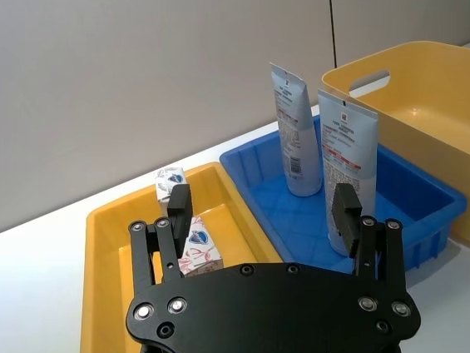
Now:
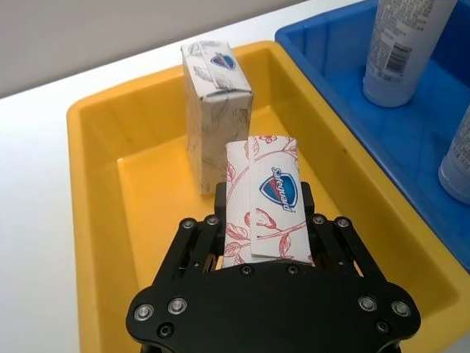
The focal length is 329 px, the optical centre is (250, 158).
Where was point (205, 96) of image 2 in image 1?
[161, 199]
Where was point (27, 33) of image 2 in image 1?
[66, 171]
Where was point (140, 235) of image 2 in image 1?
[128, 297]
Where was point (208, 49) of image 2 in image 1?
[168, 172]
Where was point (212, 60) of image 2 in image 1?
[169, 178]
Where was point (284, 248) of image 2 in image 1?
hidden
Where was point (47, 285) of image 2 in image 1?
[64, 336]
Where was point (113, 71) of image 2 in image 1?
[122, 190]
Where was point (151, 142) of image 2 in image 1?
hidden
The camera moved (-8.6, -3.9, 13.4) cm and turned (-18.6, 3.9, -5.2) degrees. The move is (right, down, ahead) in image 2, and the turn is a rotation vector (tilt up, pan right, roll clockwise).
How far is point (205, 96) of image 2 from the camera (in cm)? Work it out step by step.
Match in image 1: (161, 199)
Lens distortion: small
Without the rotation = (161, 199) rotated by (18.6, -3.9, 5.2) degrees = (136, 81)
Parallax in x = 136 - 205 = -69 px
Pixels from centre = 136 - 250 = -114 px
Depth = (focal length · move right - pixels from centre · move ahead) / parallax = (329 · (-8.6) - (-114) · 13.4) / (-69) = (-2829.4 - (-1527.6)) / (-69) = -1301.8 / (-69) = 18.9 cm
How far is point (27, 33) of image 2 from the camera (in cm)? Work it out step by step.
Match in image 1: (66, 171)
Lens distortion: small
Without the rotation = (66, 171) rotated by (18.6, -3.9, 5.2) degrees = (29, 40)
Parallax in y = 40 - 33 = 7 px, too small to triangulate
Depth by eye ≈ 33.2 cm
